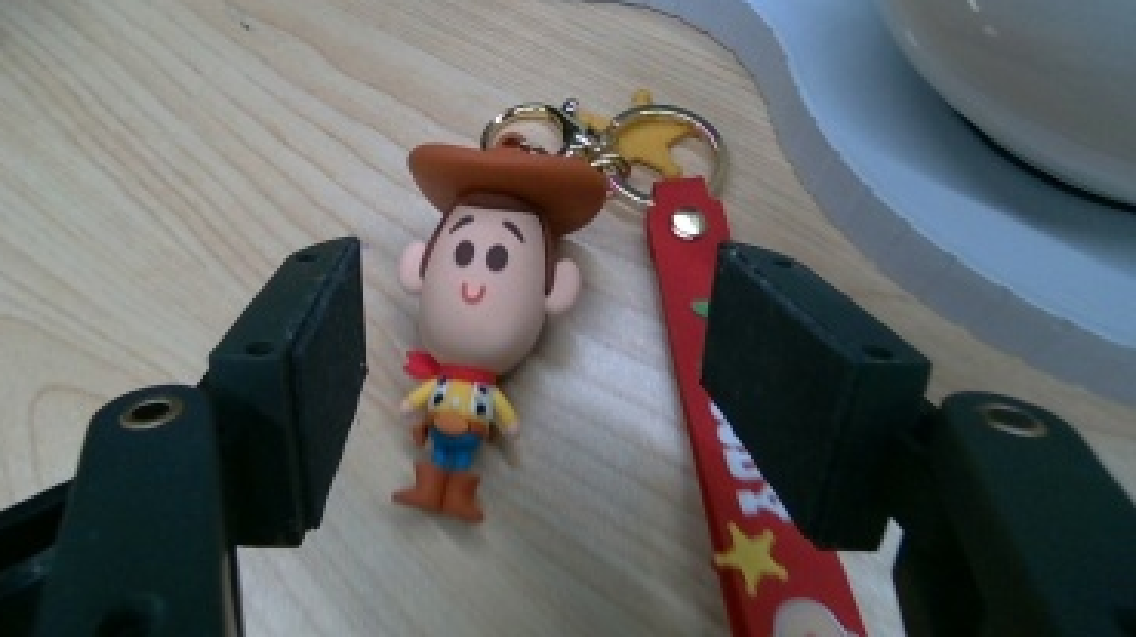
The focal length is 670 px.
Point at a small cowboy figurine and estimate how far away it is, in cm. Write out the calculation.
Pixel: (491, 278)
Opposite edges: (421, 505), (516, 145)
Size in pixels = √((516 - 421)² + (505 - 145)²) = 372 px
Actual size ≈ 6.7 cm
Distance = focal length × actual size / size in pixels = 670 × 6.7 / 372 = 12.1 cm
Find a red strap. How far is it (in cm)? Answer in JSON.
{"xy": [780, 576], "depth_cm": 10.1}
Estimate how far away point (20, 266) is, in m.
0.165
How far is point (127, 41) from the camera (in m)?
0.210
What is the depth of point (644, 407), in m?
0.129
